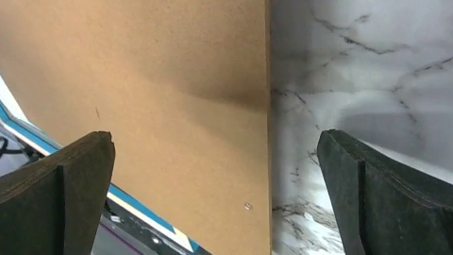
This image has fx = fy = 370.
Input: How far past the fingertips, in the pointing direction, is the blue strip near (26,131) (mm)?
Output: The blue strip near (26,131) lies ahead of the gripper tips, along the gripper axis, by 172 millimetres.
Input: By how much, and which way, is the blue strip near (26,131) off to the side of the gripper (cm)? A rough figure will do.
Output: Compared with the fingertips, the blue strip near (26,131) sits off to the side by 24 centimetres left.
